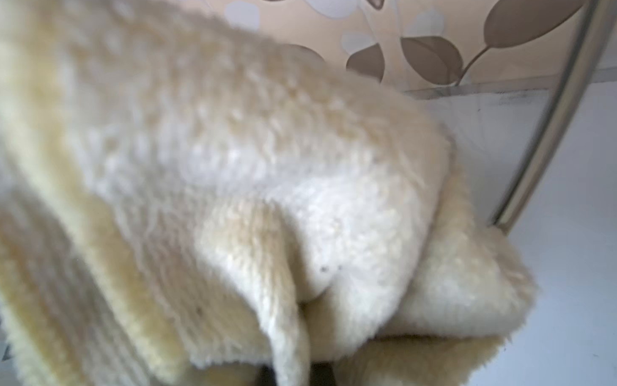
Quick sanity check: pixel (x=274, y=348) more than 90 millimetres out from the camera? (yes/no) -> No
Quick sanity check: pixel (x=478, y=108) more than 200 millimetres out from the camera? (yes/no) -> Yes
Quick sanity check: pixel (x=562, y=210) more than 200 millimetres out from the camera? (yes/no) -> Yes
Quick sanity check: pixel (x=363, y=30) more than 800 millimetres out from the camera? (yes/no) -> No
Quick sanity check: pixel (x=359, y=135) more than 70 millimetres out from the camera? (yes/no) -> No
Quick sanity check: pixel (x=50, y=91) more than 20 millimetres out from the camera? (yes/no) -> Yes
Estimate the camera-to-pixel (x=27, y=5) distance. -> Around 39 millimetres
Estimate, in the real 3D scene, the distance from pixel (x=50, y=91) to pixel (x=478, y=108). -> Around 452 millimetres
